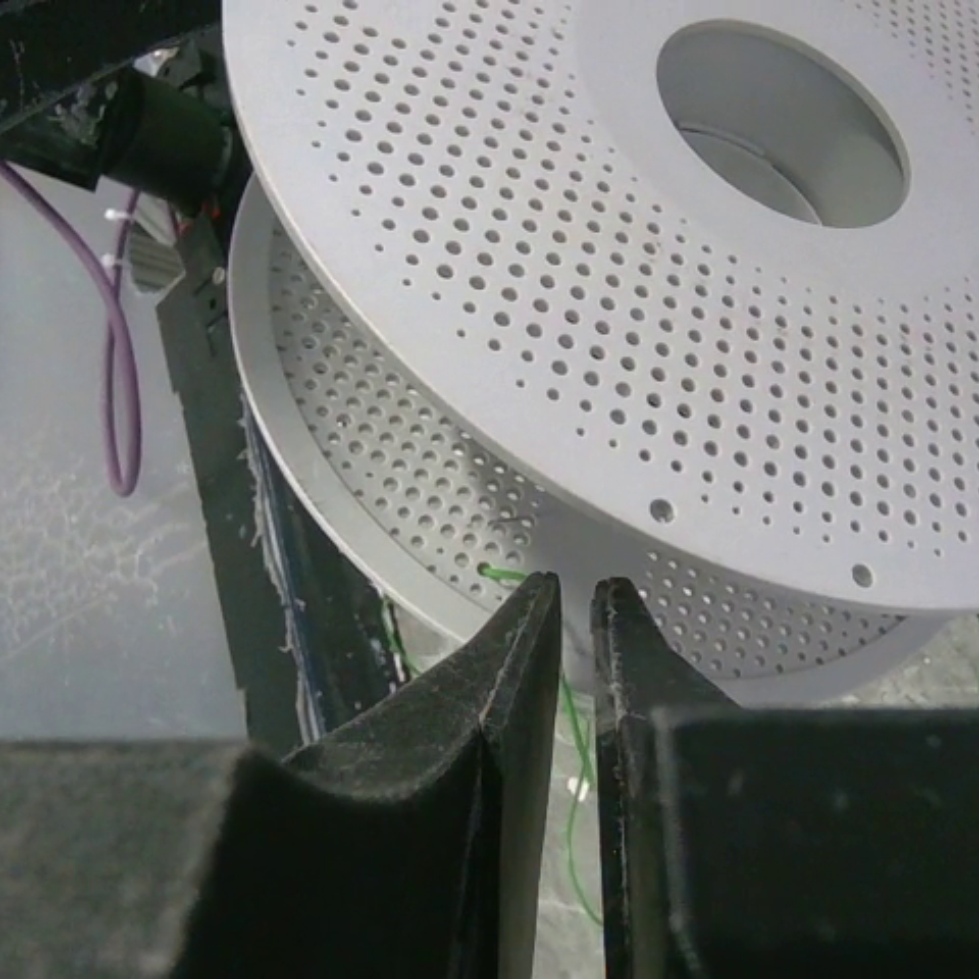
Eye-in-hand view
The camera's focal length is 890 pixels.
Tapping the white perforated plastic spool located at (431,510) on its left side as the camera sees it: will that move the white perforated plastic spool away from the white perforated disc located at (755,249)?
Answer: No.
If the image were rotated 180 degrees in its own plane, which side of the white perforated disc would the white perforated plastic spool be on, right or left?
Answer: Right.
